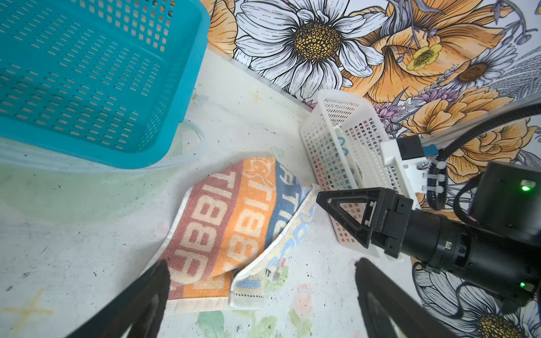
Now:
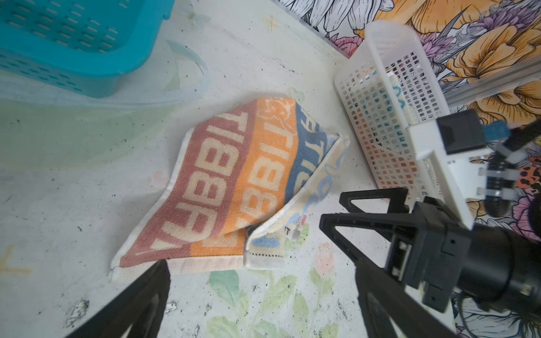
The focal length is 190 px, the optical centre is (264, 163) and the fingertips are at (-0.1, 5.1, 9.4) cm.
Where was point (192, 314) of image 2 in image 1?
out of view
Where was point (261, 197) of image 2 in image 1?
[245, 243]
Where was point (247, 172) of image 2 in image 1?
[234, 222]
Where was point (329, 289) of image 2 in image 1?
[308, 330]
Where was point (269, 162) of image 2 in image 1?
[252, 213]
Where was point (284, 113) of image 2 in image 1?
[265, 170]
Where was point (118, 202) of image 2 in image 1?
[127, 250]
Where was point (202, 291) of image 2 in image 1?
[191, 332]
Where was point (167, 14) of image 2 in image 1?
[181, 119]
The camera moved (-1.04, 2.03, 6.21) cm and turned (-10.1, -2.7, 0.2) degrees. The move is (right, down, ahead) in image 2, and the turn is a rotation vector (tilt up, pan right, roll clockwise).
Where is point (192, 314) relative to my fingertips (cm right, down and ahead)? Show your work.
In image 1: out of view, so can't triangulate
Depth ≈ 19.2 cm
Right of the camera ≈ -7.2 cm
Down from the camera ≈ 14.3 cm
From the fingertips = (right, down, depth) − fingertips = (-7.2, 14.3, 19.2) − (-0.1, 5.1, 9.4) = (-7.1, 9.2, 9.8) cm
Would closing now pinch that exact spot? no
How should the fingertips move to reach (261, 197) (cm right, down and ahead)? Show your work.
In image 1: (245, 243)
Lens distortion: small
With the camera's turn undone = (245, 243) rotated by (10.1, 2.7, -0.2) degrees = (255, 206)
Shift in y = 206 − 197 = 9 px, too small to triangulate
Depth ≈ 23.2 cm
Right of the camera ≈ -0.3 cm
Down from the camera ≈ 3.9 cm
From the fingertips = (right, down, depth) − fingertips = (-0.3, 3.9, 23.2) − (-0.1, 5.1, 9.4) = (-0.2, -1.2, 13.8) cm
Would closing now pinch that exact spot? no
